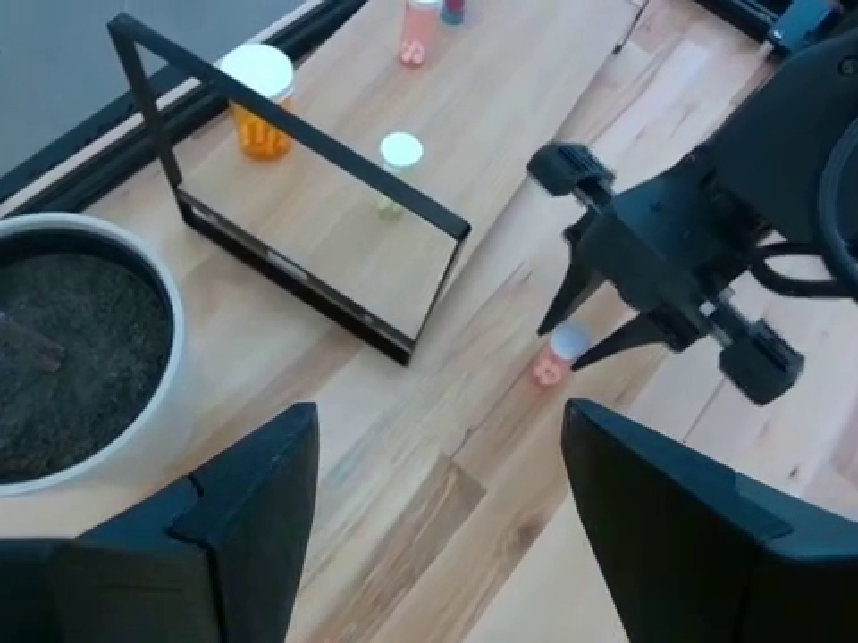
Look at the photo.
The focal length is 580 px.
Query: I need to line up with the white pot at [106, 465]. How far sideways in mm?
Result: Left: 131mm
Query: What about the bottle at [420, 34], within 600mm of the jaw tips? (Y/N)
Result: Y
Query: Need depth of the white pot from the camera. (Unit: mm)
Result: Approx. 246mm
